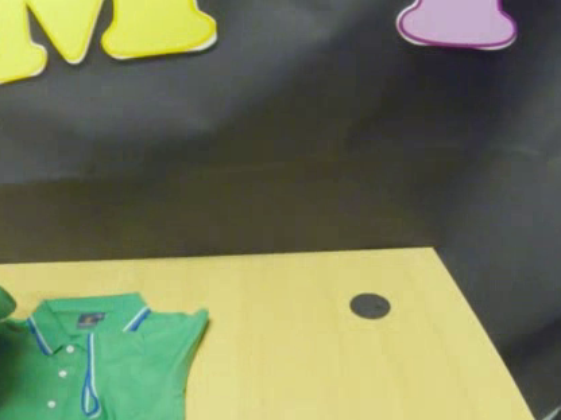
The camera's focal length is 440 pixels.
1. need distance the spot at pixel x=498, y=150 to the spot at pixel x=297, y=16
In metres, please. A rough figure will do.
about 0.33 metres
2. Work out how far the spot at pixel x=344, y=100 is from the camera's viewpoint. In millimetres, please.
about 518 millimetres
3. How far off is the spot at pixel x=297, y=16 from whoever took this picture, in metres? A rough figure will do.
about 0.46 metres
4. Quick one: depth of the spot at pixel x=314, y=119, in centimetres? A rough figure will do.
about 53 centimetres
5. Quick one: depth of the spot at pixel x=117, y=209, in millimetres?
about 605 millimetres
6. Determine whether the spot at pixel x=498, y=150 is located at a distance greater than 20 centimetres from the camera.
yep
